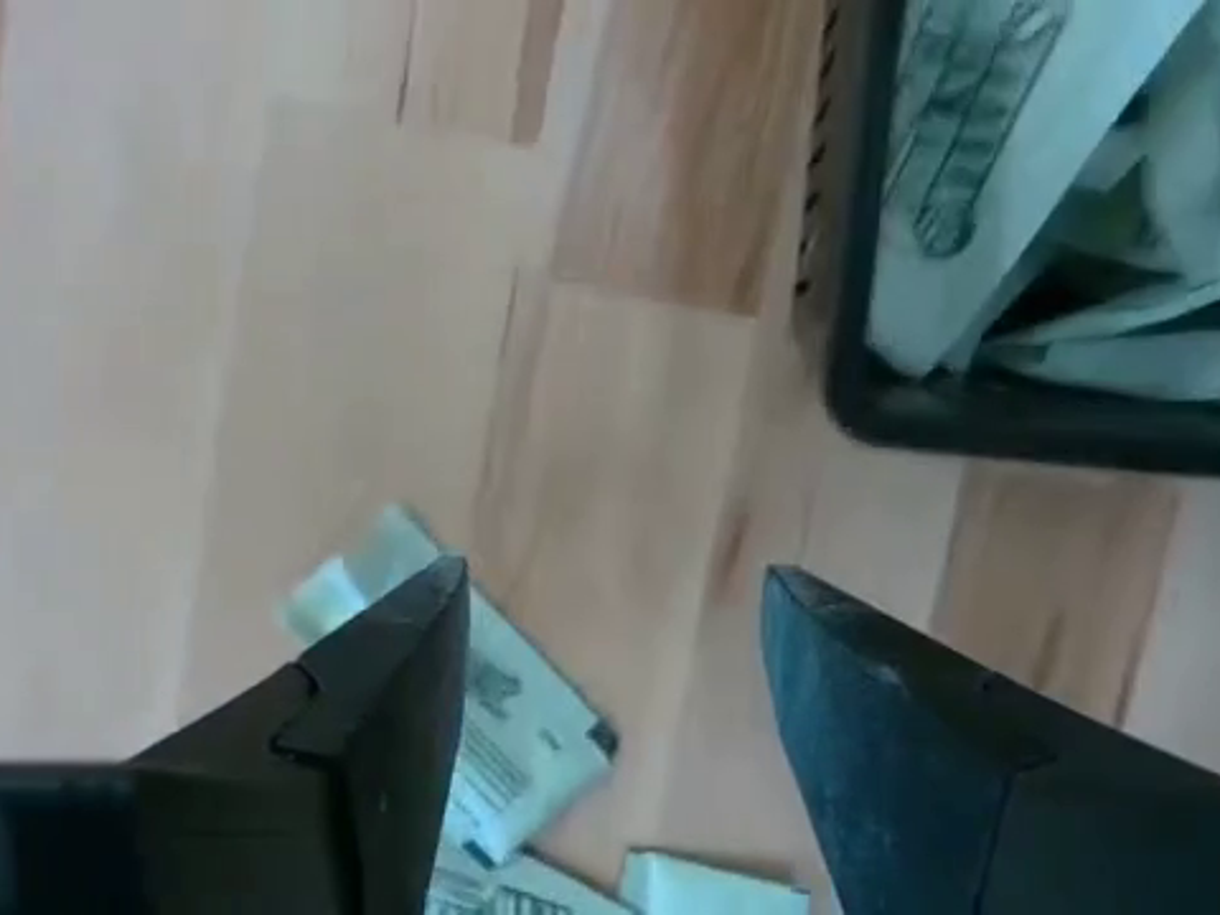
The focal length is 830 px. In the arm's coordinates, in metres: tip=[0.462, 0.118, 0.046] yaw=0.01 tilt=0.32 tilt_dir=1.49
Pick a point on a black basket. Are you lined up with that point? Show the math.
Black basket: at (995, 418)
Where the gripper would land: (603, 565)
Error right in the image ≈ 0.042 m
Error up in the image ≈ 0.025 m
Image right, in the arm's axes = (cos(yaw), sin(yaw)) = (cos(0.01), sin(0.01)) = (1.000, 0.010)
Image up, in the arm's axes = (-sin(yaw), cos(yaw)) = (-0.010, 1.000)
Move = error right * image right + error up * image up = 0.042 * (1.000, 0.010) + 0.025 * (-0.010, 1.000) = (0.042, 0.025) m
Goal = tip + move = (0.462, 0.118) + (0.042, 0.025) = (0.504, 0.143) m
Distance to move = sqrt(0.042^2 + 0.025^2) = 0.049 m
Lined up (within 0.02 m)? 0.049 >= 0.02, so no
